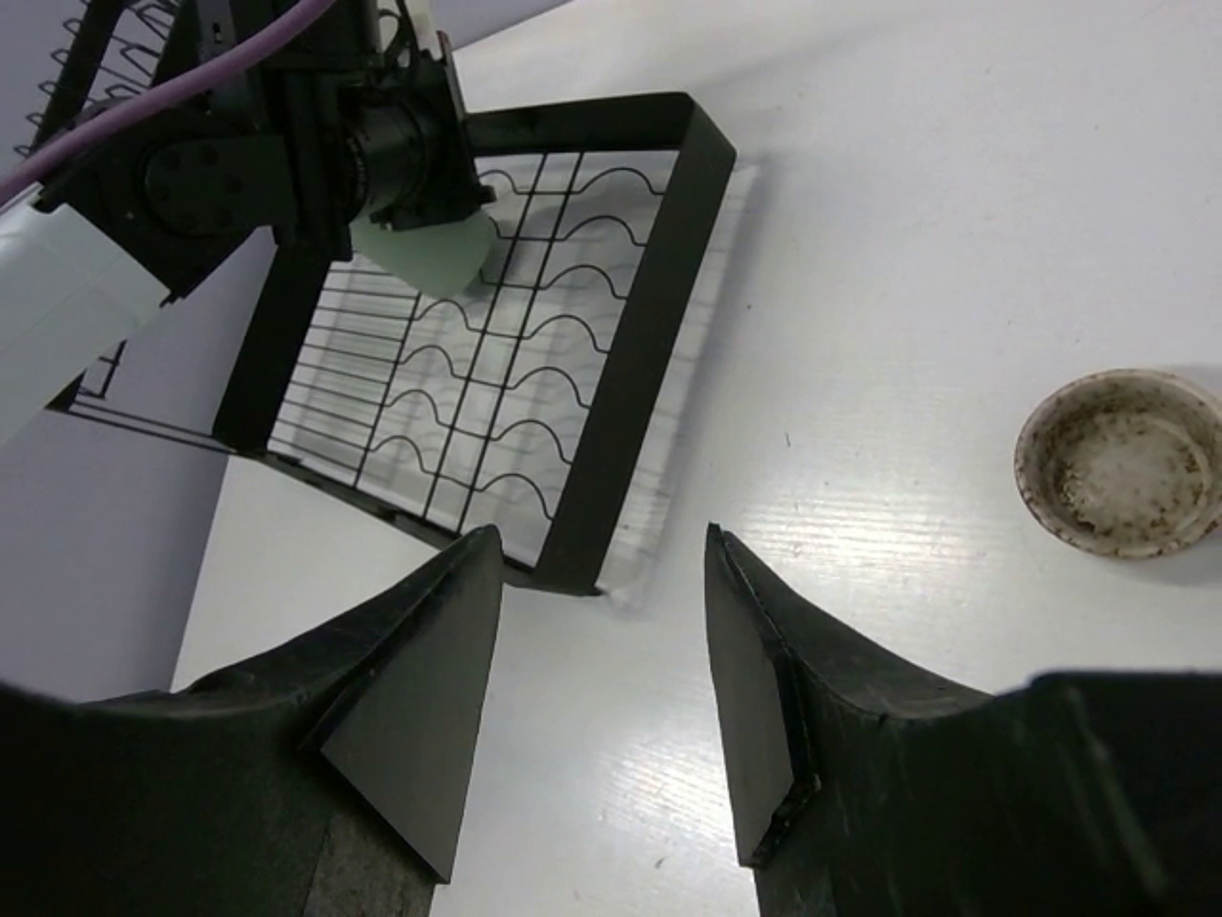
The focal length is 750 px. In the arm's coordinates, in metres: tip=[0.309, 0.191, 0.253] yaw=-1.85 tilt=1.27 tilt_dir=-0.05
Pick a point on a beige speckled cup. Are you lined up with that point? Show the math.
Beige speckled cup: at (1119, 465)
Where the gripper would land if lowered vertically: (934, 633)
Gap right in the picture ≈ 0.083 m
Gap up in the picture ≈ 0.063 m
Picture right, in the arm's axes = (cos(yaw), sin(yaw)) = (cos(-1.85), sin(-1.85)) = (-0.276, -0.961)
Picture up, in the arm's axes = (-sin(yaw), cos(yaw)) = (0.961, -0.276)
Move = gap right * picture right + gap up * picture up = 0.083 * (-0.276, -0.961) + 0.063 * (0.961, -0.276) = (0.038, -0.097) m
Goal = tip + move = (0.309, 0.191) + (0.038, -0.097) = (0.347, 0.094) m
Distance to move = sqrt(0.038^2 + (-0.097)^2) = 0.104 m
Lined up (within 0.02 m)? 0.104 >= 0.02, so no
